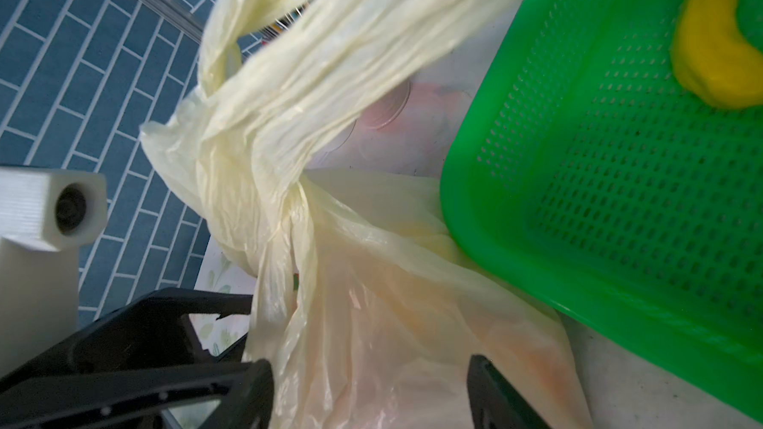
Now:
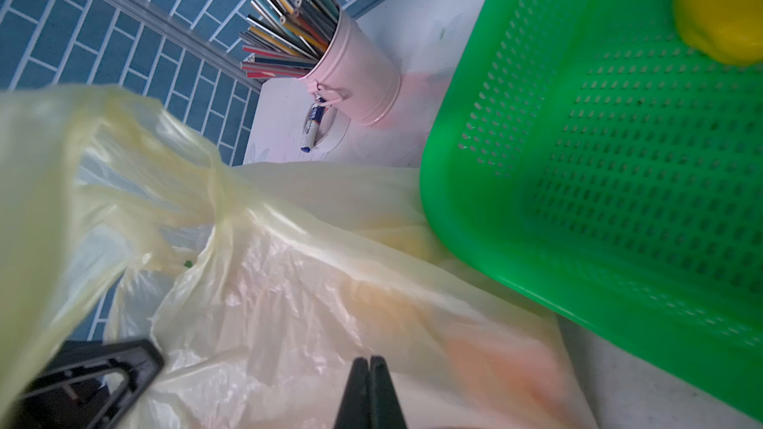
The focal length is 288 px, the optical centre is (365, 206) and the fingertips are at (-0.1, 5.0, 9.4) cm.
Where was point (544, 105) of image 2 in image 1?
[551, 127]
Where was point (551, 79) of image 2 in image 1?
[559, 104]
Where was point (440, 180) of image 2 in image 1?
[461, 190]
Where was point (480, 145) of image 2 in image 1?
[494, 159]
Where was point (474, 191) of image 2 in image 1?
[488, 202]
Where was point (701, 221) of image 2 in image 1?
[688, 244]
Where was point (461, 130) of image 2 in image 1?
[481, 144]
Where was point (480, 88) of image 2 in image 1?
[501, 107]
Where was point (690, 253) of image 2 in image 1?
[677, 271]
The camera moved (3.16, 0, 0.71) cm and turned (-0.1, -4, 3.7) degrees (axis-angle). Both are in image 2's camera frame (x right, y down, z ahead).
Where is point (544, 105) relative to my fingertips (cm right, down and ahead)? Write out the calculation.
Match in image 1: (551, 127)
Lens distortion: small
Without the rotation = (551, 127) rotated by (0.1, 4, -3.7) degrees = (575, 109)
Parallax in x = 575 - 544 = 31 px
Pixels from centre = 575 - 365 = 210 px
Depth = (focal length · move right - pixels from centre · move ahead) / parallax = (288 · 3.16 - 210 · 0.71) / 31 = (910.08 - 149.1) / 31 = 760.98 / 31 = 24.5 cm
Right of the camera ≈ 15.2 cm
Down from the camera ≈ -8.1 cm
Offset = (right, down, depth) - fingertips = (15.2, -8.1, 24.5) - (-0.1, 5.0, 9.4) = (15.3, -13.1, 15.1) cm
Would closing now pinch that exact spot? no
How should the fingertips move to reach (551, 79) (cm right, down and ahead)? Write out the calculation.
Match in image 1: (559, 104)
Lens distortion: small
Without the rotation = (559, 104) rotated by (0.1, 4, -3.7) degrees = (582, 85)
Parallax in x = 582 - 551 = 31 px
Pixels from centre = 582 - 365 = 217 px
Depth = (focal length · move right - pixels from centre · move ahead) / parallax = (288 · 3.16 - 217 · 0.71) / 31 = (910.08 - 154.07) / 31 = 756.01 / 31 = 24.4 cm
Right of the camera ≈ 15.8 cm
Down from the camera ≈ -10.2 cm
Offset = (right, down, depth) - fingertips = (15.8, -10.2, 24.4) - (-0.1, 5.0, 9.4) = (15.9, -15.2, 15.0) cm
Would closing now pinch that exact spot? no
